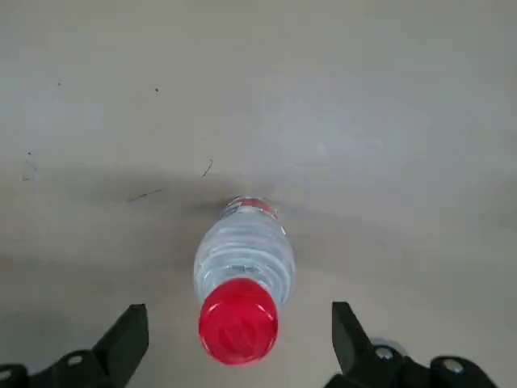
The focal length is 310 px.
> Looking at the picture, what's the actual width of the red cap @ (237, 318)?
I'd estimate 1.2 in.
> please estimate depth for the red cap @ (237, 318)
The depth is 4.8 in.
